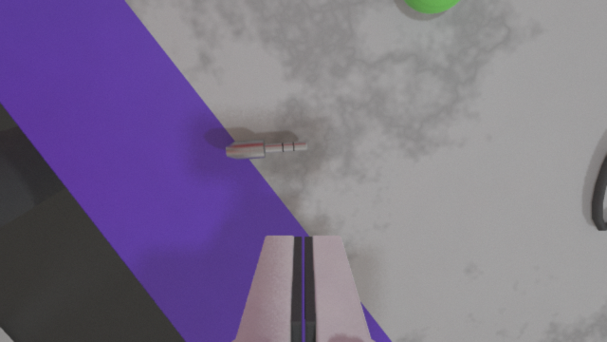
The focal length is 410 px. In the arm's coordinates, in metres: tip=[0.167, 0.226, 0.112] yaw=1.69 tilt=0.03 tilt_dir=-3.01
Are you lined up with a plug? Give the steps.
Plug: at (260, 148)
Spot straight below the gripper: (303, 128)
Gap right in the picture ≈ -0.030 m
Gap up in the picture ≈ -0.012 m
Picture right, in the arm's axes = (cos(yaw), sin(yaw)) = (cos(1.69), sin(1.69)) = (-0.119, 0.993)
Picture up, in the arm's axes = (-sin(yaw), cos(yaw)) = (-0.993, -0.119)
Move = gap right × picture right + gap up × picture up = -0.030 × (-0.119, 0.993) + (-0.012) × (-0.993, -0.119) = (0.015, -0.028) m
Goal = tip + move = (0.167, 0.226) + (0.015, -0.028) = (0.182, 0.198) m
Length of the move = √(0.015² + (-0.028)²) = 0.032 m
Lined up (within 0.02 m)? 0.032 ≥ 0.02, so no
